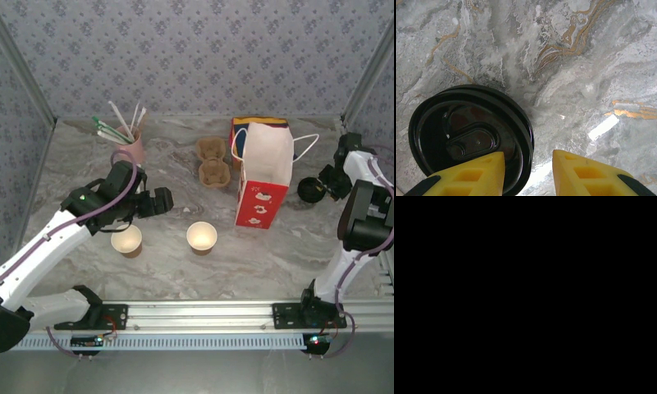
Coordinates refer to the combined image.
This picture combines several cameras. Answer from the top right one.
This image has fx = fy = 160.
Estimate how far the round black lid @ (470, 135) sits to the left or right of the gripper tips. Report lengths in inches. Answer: 1.8in left.
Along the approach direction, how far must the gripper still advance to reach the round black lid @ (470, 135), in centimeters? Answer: Around 3.0cm to go.
